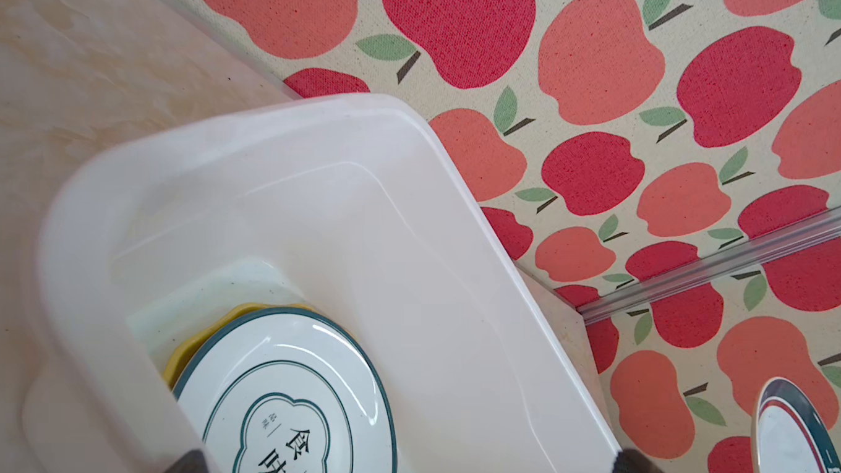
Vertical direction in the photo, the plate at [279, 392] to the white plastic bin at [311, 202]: up.
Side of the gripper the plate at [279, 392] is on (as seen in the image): left
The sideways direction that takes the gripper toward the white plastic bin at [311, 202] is left.
